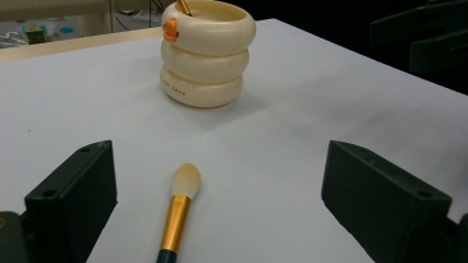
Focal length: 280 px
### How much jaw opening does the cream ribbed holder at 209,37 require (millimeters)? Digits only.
96

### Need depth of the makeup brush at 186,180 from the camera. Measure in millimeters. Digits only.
226

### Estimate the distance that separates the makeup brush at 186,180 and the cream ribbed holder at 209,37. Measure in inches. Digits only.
6

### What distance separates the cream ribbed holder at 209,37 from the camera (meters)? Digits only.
0.27

